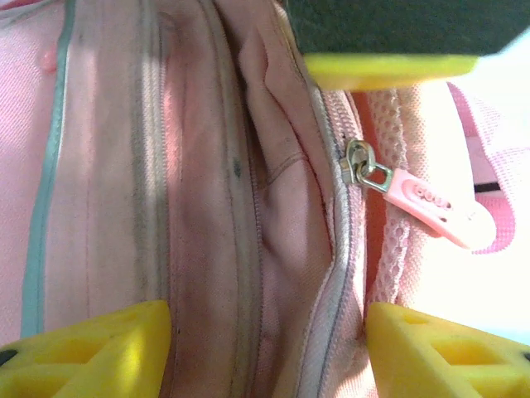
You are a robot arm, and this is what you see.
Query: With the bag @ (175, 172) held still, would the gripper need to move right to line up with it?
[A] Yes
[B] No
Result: [B]
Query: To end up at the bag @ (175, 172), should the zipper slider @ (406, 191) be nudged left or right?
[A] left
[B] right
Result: [A]
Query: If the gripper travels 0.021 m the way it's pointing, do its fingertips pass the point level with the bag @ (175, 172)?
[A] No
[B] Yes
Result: [A]
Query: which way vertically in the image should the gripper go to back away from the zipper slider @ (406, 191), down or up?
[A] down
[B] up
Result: [A]
